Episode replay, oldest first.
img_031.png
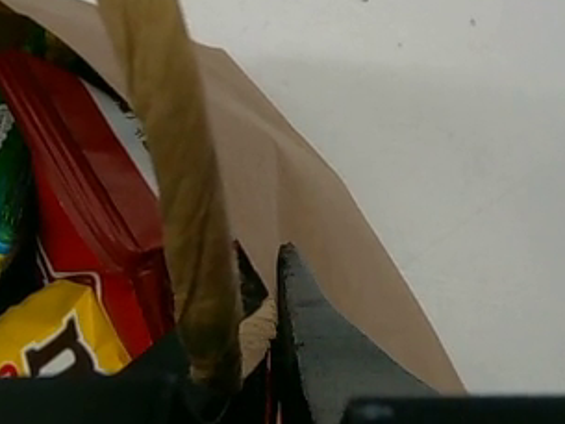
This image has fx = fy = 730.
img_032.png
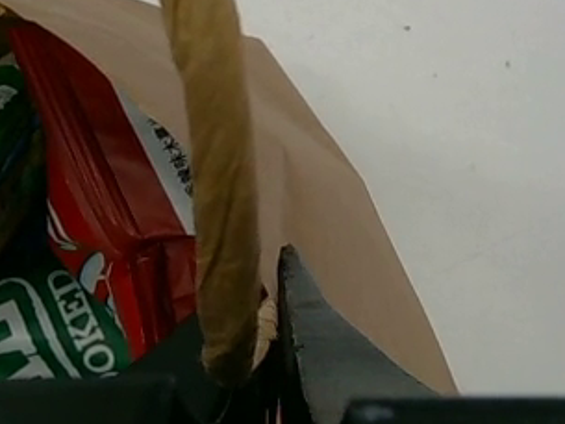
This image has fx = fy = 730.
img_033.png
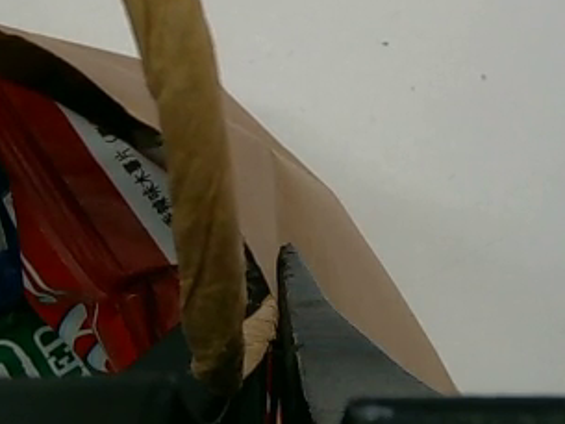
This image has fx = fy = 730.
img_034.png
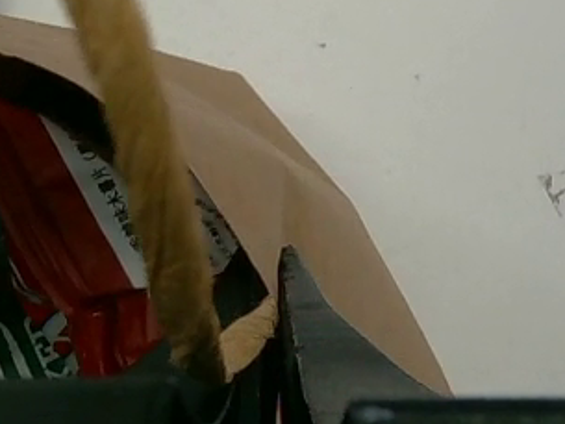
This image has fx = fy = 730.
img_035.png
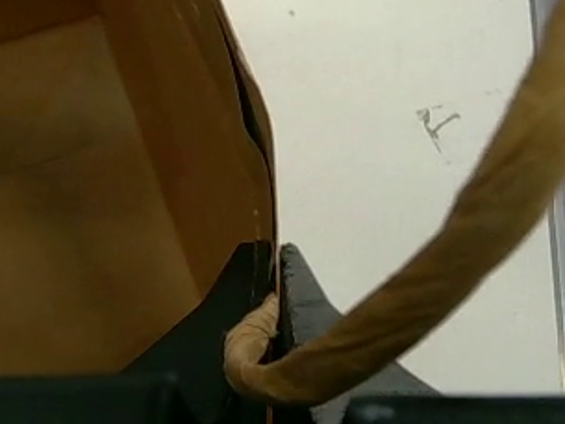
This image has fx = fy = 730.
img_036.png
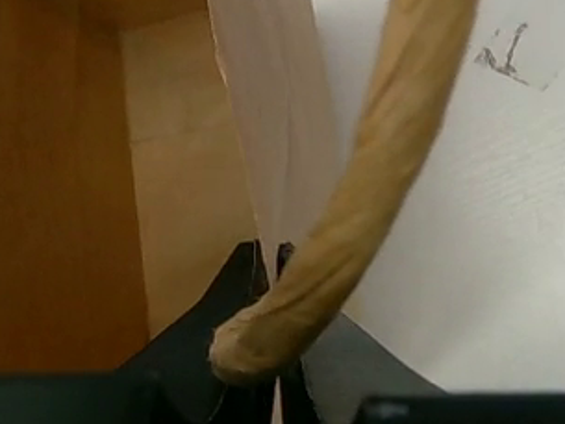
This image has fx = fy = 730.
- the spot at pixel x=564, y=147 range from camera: 16.2 in.
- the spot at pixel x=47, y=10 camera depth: 13.1 in.
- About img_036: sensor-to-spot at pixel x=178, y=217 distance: 15.7 in.
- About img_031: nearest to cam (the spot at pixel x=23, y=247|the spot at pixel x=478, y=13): The spot at pixel x=23, y=247.
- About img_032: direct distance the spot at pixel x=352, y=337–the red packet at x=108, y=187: 4.6 in.
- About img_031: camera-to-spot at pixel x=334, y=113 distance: 18.9 in.
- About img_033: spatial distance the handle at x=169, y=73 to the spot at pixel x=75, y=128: 5.9 in.
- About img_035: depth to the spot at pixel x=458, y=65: 21.8 in.
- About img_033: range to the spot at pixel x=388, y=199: 19.1 in.
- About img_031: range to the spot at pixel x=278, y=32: 19.3 in.
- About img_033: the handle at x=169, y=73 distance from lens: 2.3 in.
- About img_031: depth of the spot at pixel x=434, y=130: 18.9 in.
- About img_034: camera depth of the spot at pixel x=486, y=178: 20.8 in.
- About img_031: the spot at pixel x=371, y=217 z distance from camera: 18.3 in.
